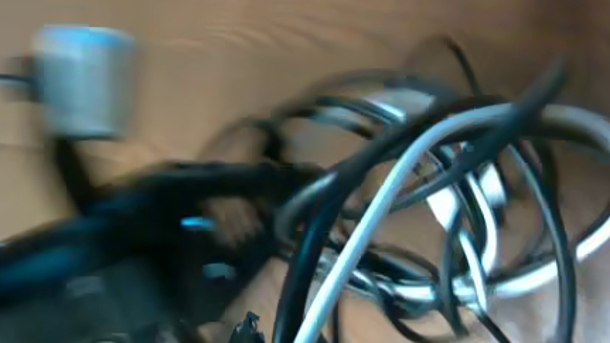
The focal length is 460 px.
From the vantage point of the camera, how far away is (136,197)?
17.1 centimetres

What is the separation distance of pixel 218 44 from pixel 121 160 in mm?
476

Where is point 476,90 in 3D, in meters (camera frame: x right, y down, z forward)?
(0.111, -0.053, 0.312)

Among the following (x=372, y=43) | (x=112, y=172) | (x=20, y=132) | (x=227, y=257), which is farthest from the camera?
(x=112, y=172)

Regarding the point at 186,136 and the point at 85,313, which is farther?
the point at 186,136

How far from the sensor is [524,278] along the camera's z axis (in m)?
0.258

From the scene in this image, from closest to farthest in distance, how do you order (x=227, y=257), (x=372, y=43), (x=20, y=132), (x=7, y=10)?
(x=227, y=257), (x=372, y=43), (x=7, y=10), (x=20, y=132)

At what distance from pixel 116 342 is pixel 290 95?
35.3cm

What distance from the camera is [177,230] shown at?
0.175 meters

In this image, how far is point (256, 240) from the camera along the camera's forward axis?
0.650 feet

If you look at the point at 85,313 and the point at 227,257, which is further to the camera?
the point at 227,257

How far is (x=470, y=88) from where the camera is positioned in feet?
1.038

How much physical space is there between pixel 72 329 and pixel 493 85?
273 millimetres

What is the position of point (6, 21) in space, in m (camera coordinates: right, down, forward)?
(-0.537, -0.270, 0.789)

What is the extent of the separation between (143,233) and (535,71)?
9.45 inches

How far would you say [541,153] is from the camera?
266 millimetres

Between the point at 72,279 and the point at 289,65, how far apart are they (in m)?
0.370

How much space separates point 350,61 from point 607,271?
255 millimetres

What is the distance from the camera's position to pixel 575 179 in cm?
25.6

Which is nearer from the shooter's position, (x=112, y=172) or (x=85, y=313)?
(x=85, y=313)

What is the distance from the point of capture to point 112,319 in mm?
163

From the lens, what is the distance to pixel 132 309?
163 millimetres

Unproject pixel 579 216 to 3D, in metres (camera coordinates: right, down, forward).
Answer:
(0.144, 0.024, 0.252)
